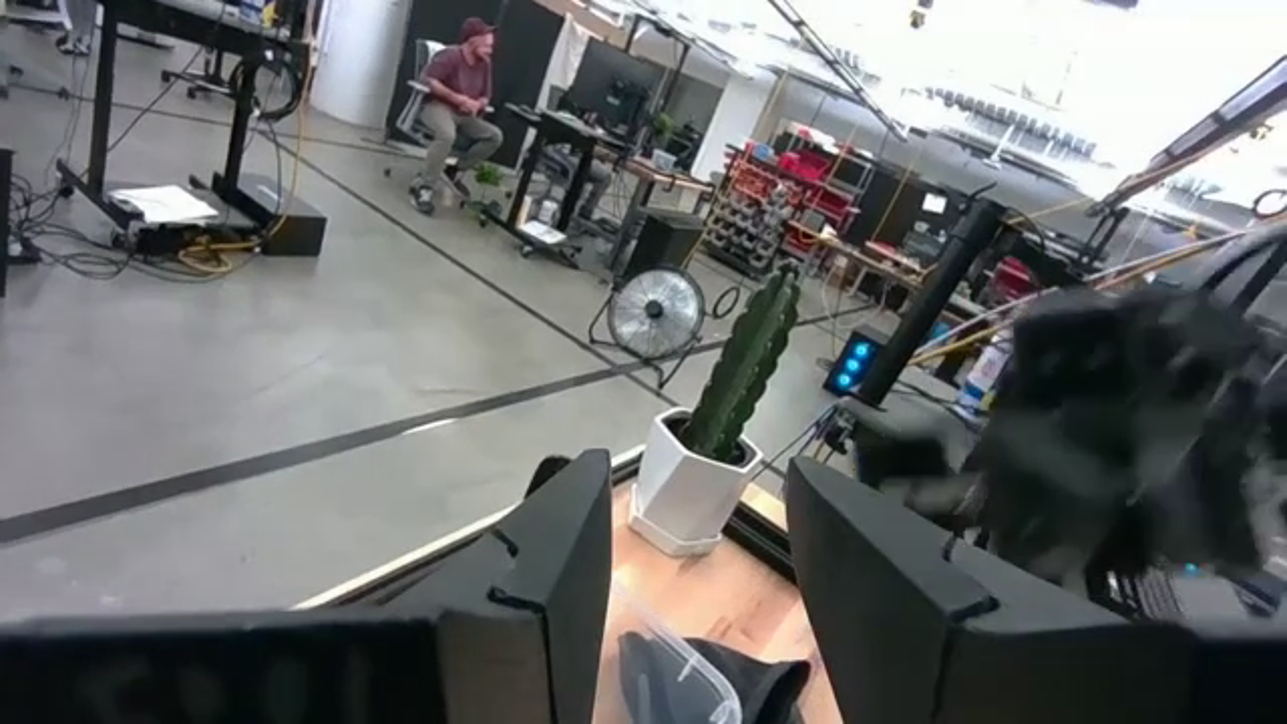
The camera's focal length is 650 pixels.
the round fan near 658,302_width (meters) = 0.6
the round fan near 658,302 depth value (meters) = 3.7
